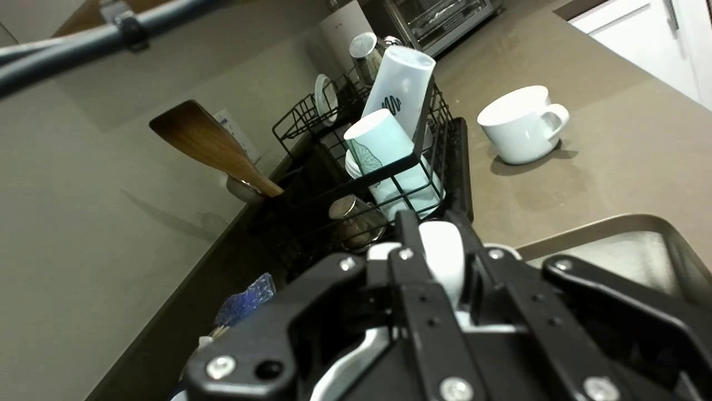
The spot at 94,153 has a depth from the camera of 0.511 metres.
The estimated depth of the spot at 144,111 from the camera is 0.600 metres.
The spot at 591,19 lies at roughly 1.070 metres from the camera.
